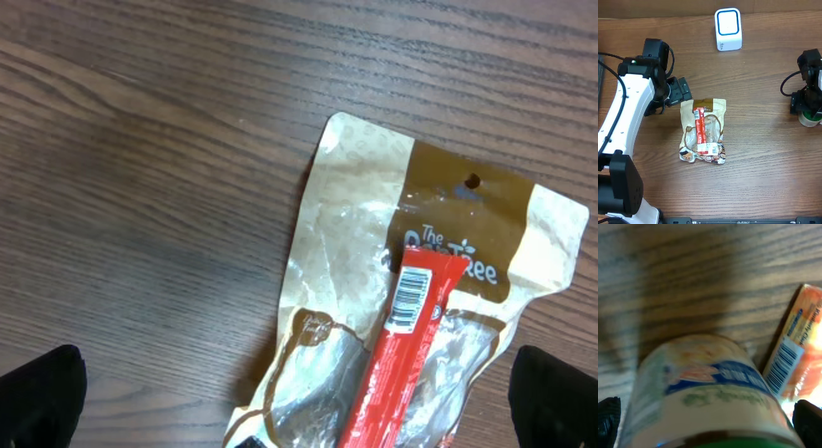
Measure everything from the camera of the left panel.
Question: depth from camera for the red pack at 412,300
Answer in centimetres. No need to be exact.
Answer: 19

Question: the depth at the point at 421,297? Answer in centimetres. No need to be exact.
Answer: 19

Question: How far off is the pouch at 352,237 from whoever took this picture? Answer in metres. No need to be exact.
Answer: 0.20

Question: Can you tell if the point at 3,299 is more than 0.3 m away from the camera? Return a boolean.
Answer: False

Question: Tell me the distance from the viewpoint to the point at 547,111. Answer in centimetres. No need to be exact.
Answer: 20

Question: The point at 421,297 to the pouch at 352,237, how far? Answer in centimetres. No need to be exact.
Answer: 4

